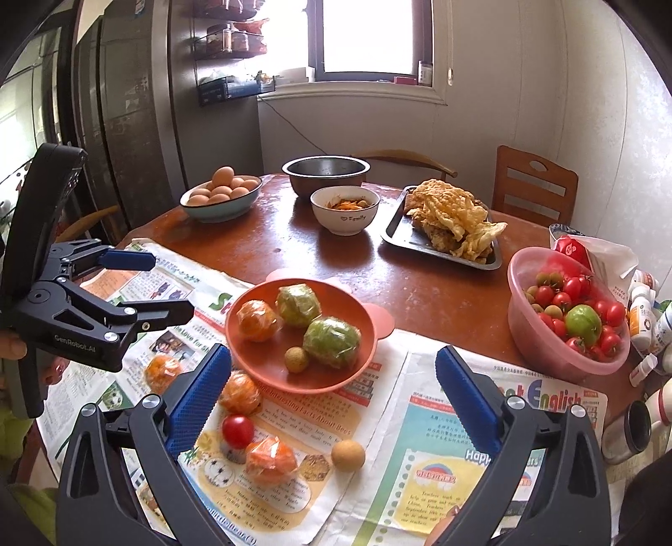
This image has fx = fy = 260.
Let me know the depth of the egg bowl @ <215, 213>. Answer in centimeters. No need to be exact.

45 centimeters.

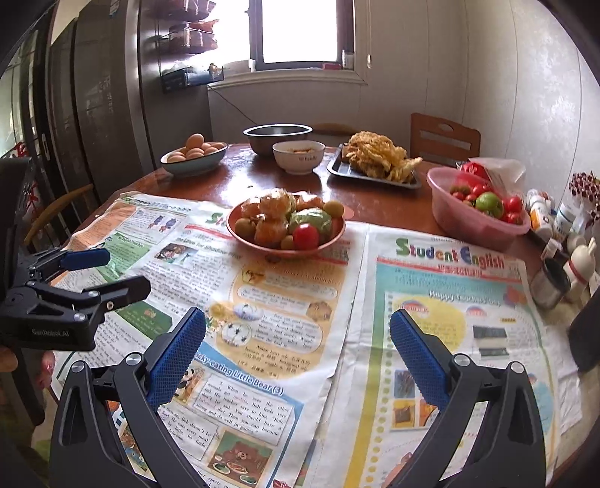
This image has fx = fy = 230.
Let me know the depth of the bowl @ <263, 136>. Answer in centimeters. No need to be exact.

51 centimeters.

